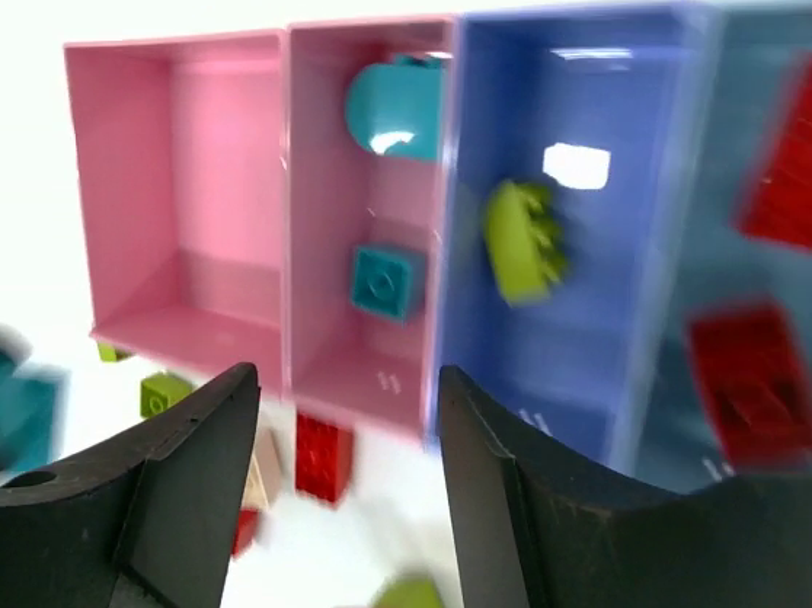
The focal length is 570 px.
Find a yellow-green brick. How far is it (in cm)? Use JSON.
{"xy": [526, 240], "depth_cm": 24.3}
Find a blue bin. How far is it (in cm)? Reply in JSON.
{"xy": [574, 325], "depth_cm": 27.0}
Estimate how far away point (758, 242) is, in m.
0.225
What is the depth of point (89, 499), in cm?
6.4
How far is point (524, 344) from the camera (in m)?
0.284
